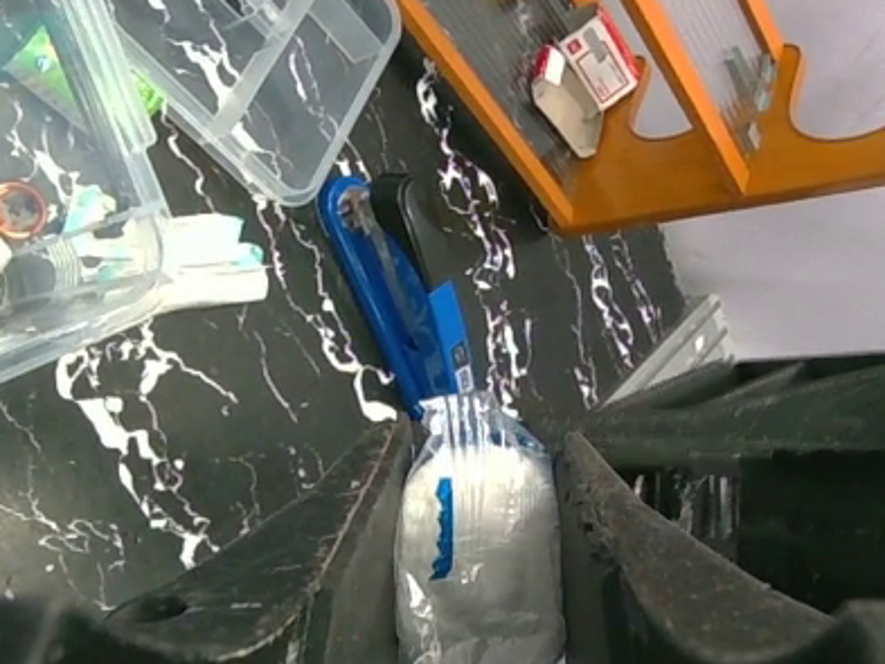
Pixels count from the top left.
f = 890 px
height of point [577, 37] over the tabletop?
~2.7 cm.
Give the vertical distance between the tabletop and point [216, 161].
~0.0 cm.
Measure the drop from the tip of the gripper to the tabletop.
~28.5 cm.
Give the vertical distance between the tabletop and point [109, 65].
~11.9 cm.
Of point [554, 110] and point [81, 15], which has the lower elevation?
Point [554, 110].
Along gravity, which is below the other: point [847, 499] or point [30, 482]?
Point [30, 482].
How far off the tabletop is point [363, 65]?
~1.8 cm.
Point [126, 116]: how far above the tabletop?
~12.0 cm.
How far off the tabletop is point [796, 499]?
~30.0 cm.
